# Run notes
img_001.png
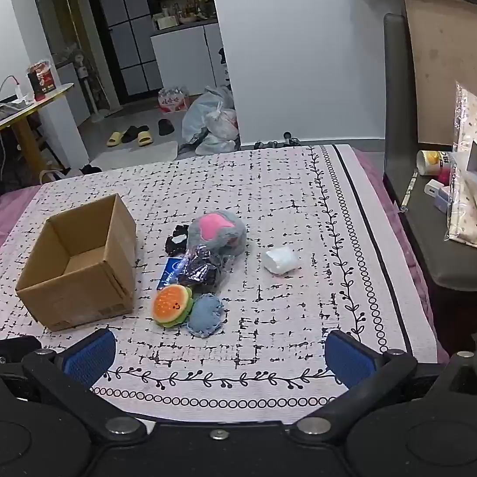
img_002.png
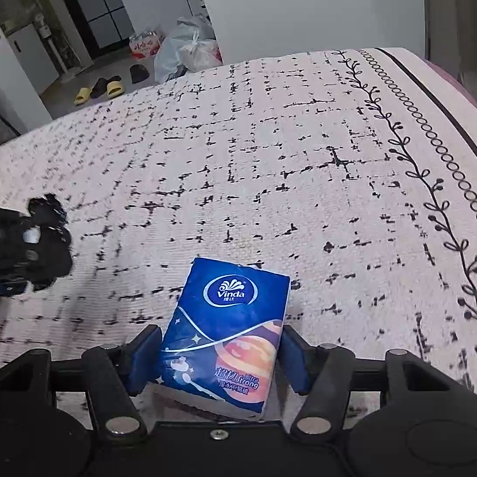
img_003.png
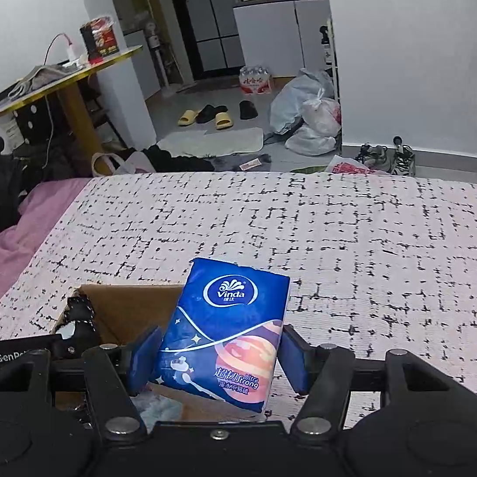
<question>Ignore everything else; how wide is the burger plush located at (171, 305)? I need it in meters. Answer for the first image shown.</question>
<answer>It's about 0.051 meters across.</answer>
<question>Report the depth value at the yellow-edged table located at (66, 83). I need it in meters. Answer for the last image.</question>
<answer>The yellow-edged table located at (66, 83) sits about 0.657 meters away.</answer>
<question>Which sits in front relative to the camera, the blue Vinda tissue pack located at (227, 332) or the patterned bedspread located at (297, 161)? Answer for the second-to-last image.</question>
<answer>It's the blue Vinda tissue pack.</answer>
